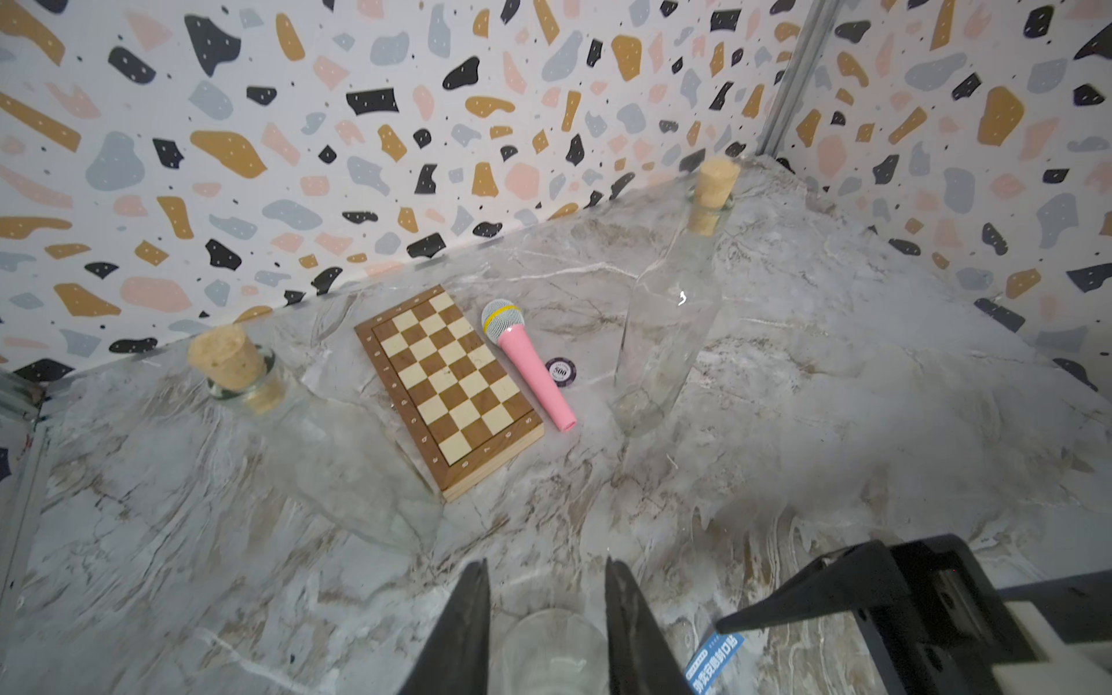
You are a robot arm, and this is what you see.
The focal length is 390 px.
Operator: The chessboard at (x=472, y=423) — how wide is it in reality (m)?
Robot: 0.117 m
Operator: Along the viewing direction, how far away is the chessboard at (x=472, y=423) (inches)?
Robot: 16.0 in
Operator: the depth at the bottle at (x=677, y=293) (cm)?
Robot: 27.9 cm
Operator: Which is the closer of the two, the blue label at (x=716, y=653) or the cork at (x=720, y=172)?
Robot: The cork
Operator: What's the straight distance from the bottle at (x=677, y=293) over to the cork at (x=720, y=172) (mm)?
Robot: 80 mm
